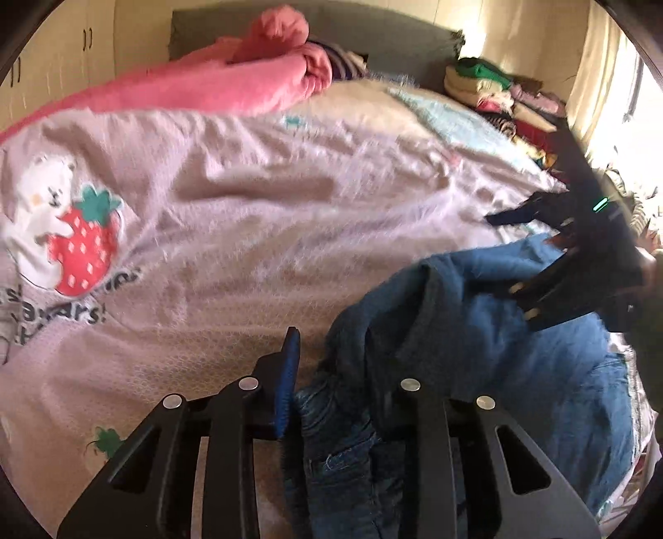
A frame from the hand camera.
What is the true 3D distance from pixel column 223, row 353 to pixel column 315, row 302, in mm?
72 millimeters
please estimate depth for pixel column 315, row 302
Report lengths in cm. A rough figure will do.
18 centimeters
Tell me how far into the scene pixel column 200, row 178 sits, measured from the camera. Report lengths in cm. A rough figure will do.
22 centimeters
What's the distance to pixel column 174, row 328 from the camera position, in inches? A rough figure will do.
6 inches
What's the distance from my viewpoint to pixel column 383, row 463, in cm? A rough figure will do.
10 centimeters
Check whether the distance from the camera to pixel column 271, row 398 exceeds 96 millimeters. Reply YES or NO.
NO
